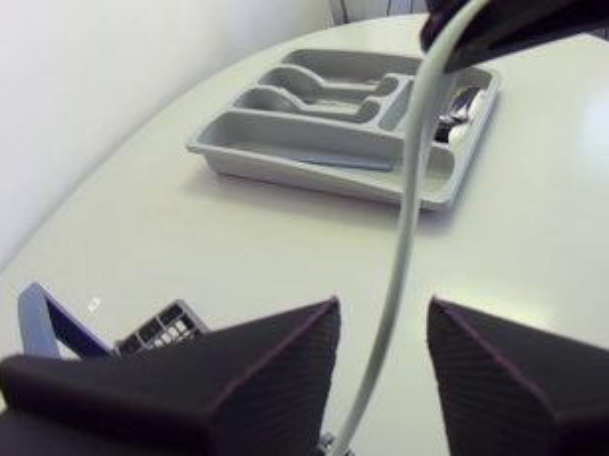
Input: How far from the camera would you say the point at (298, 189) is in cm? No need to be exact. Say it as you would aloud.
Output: fifty-five centimetres
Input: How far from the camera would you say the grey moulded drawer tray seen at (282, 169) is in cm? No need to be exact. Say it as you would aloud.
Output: fifty-one centimetres
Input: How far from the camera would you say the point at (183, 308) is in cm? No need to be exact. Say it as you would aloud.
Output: thirty centimetres
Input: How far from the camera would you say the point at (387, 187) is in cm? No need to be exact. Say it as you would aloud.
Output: forty-five centimetres
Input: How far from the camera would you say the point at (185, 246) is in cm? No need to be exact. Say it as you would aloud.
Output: fifty-three centimetres
